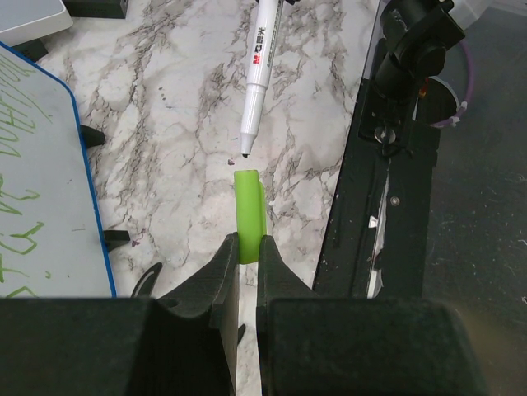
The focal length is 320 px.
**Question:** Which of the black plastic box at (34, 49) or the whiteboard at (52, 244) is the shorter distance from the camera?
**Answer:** The whiteboard

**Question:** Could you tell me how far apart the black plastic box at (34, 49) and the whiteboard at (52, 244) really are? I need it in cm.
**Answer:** 32.5 cm

